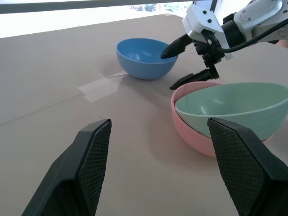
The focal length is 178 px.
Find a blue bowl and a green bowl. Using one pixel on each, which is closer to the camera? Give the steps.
Blue bowl: at (146, 58), depth ≈ 43.1 cm
Green bowl: at (234, 107), depth ≈ 26.7 cm
Compare the depths: 26.7 < 43.1
Closer: green bowl
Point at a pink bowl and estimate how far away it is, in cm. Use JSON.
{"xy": [198, 135], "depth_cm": 20.9}
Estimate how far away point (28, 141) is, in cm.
24.0
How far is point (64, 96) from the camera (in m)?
0.32
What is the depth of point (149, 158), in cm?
22.9
